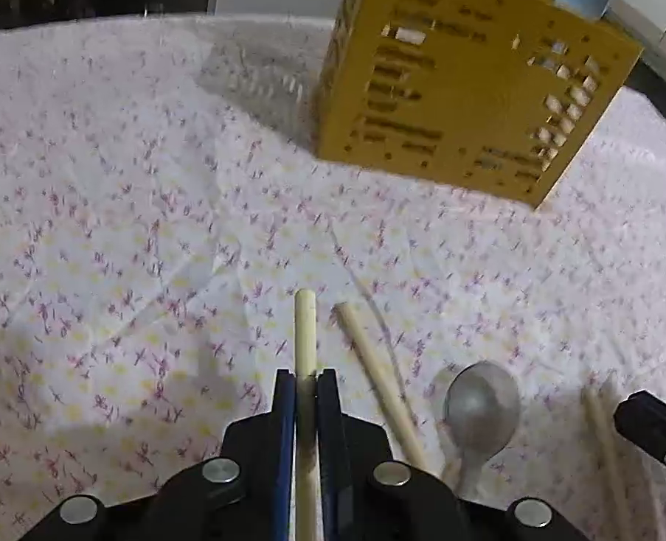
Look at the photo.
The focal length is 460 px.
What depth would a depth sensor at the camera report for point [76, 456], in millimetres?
135mm
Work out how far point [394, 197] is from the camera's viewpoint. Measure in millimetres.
247mm
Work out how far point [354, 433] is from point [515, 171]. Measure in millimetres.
214mm
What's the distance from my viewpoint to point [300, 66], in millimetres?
299mm
